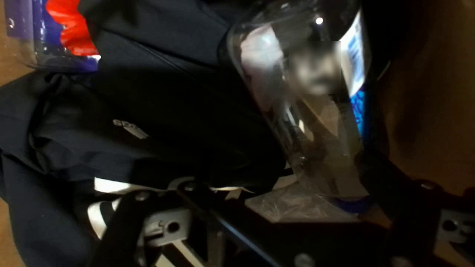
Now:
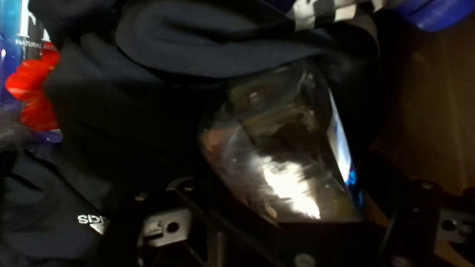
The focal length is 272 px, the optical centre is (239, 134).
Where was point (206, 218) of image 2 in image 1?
on the gripper
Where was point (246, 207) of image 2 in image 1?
on the gripper
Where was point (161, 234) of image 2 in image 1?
on the gripper
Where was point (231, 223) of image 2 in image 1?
on the gripper
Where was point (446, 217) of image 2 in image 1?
on the gripper
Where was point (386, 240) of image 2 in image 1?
on the gripper
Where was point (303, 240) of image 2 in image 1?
on the gripper
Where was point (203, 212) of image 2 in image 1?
on the gripper
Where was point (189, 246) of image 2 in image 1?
on the gripper
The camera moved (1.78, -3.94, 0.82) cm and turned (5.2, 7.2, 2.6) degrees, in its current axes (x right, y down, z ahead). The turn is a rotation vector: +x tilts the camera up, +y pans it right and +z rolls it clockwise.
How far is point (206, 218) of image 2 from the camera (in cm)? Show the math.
Same point in image 1: it moves with the camera, so can't triangulate
Depth by eye ≈ 9.4 cm
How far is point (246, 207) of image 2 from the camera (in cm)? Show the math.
Same point in image 1: it moves with the camera, so can't triangulate
Depth by eye ≈ 9.5 cm
